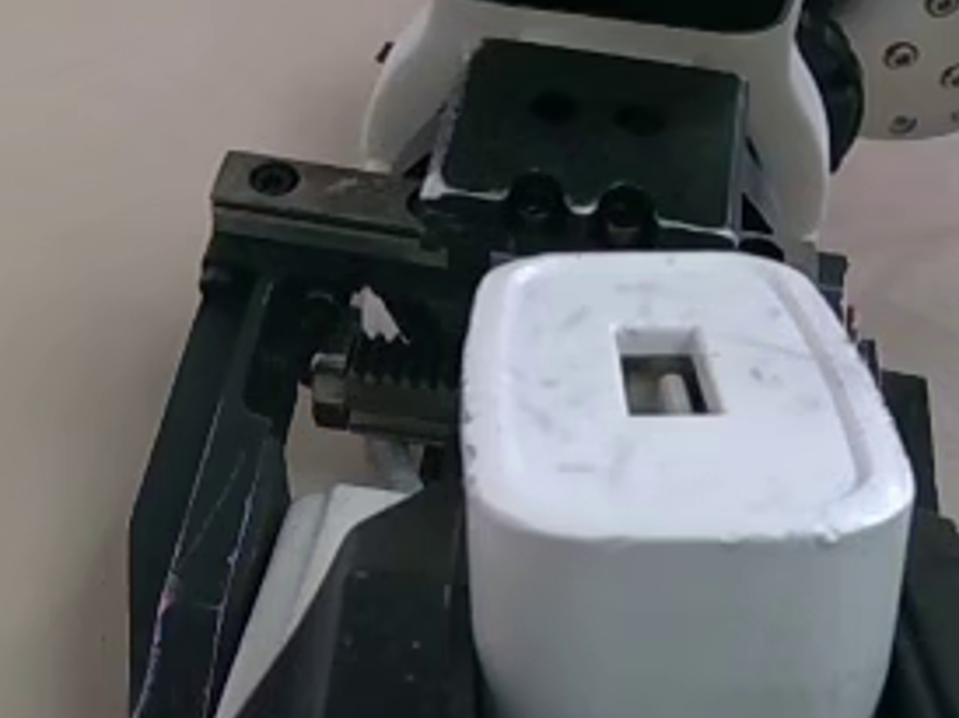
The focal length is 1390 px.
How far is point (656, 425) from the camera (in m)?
0.072
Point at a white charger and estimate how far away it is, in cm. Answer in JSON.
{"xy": [691, 695], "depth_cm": 6.7}
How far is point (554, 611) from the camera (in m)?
0.067
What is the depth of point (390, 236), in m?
0.177
